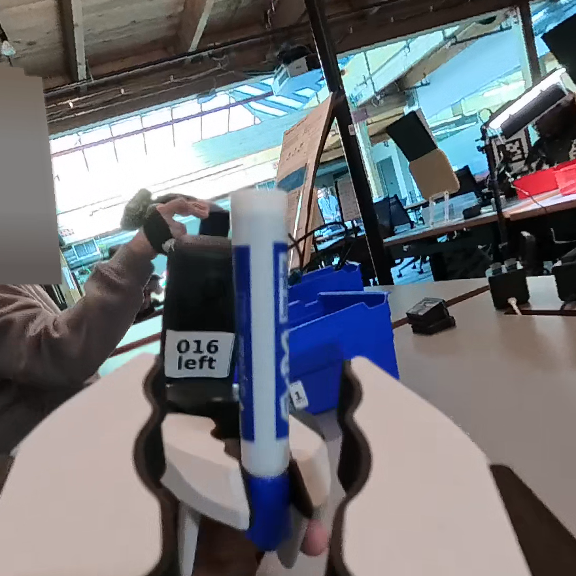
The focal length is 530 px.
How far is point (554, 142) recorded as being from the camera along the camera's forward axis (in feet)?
10.538

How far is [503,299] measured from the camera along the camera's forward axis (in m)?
0.781

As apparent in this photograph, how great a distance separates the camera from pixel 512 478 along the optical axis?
0.290ft

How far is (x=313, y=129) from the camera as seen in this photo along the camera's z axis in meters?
1.452

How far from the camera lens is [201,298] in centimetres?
28.6

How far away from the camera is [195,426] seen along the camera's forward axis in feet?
0.717
